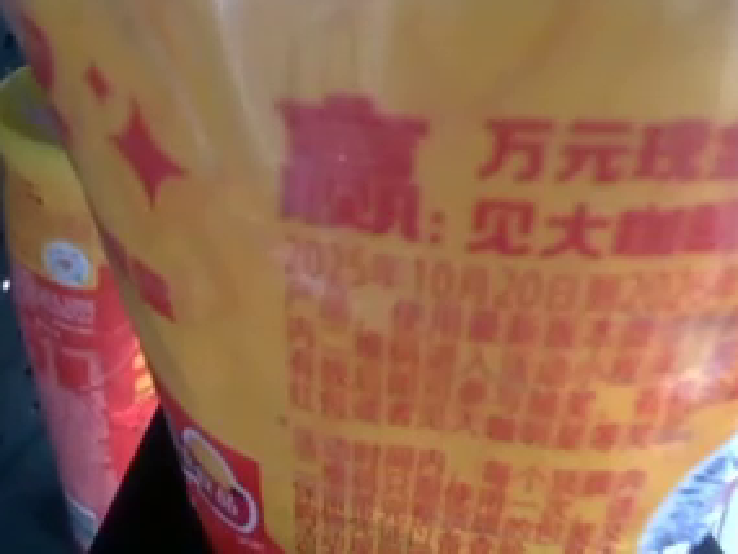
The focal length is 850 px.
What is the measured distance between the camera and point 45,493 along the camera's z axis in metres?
0.37

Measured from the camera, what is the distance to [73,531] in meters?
0.34

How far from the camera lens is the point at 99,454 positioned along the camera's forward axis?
0.29m

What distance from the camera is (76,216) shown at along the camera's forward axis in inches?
9.41

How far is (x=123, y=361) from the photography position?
27.2 centimetres

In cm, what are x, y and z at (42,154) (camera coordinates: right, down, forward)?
(-8.9, -3.3, 23.2)

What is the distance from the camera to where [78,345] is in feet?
0.88

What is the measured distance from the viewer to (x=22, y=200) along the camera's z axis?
24.4 centimetres

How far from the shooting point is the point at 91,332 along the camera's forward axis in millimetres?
264

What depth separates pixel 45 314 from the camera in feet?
0.87
